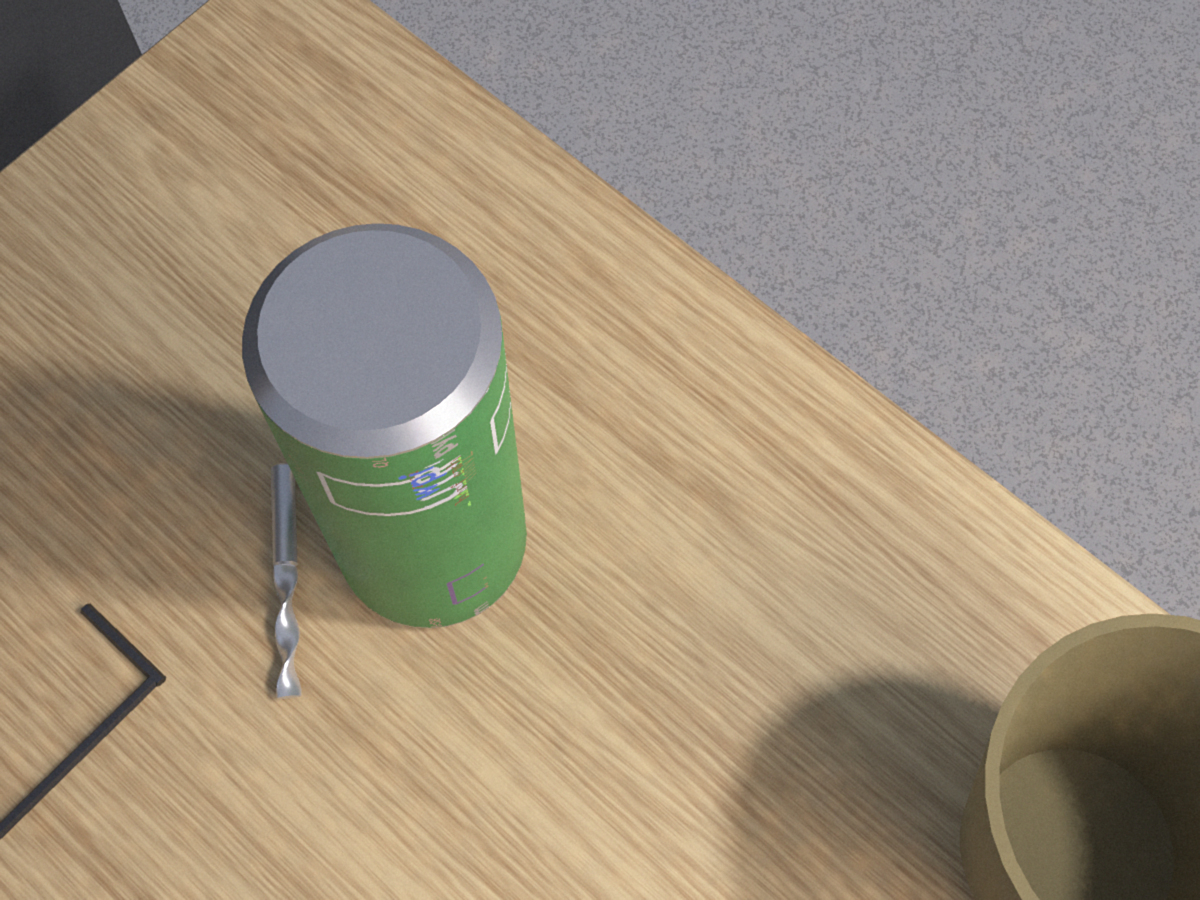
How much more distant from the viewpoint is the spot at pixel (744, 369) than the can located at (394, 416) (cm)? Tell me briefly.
Something like 15.2 centimetres.

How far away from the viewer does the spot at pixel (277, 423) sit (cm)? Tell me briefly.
Depth: 30.5 centimetres.

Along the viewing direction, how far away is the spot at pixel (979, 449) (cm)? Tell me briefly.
The depth is 124.3 centimetres.

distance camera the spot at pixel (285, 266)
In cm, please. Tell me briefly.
31.5 centimetres or so.

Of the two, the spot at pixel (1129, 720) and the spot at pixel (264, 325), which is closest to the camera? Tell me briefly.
The spot at pixel (264, 325) is closer to the camera.

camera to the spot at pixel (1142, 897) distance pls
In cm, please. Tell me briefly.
The camera is 39.4 centimetres from the spot at pixel (1142, 897).

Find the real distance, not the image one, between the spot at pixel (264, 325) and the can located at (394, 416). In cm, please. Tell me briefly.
Looks like 3.4 centimetres.

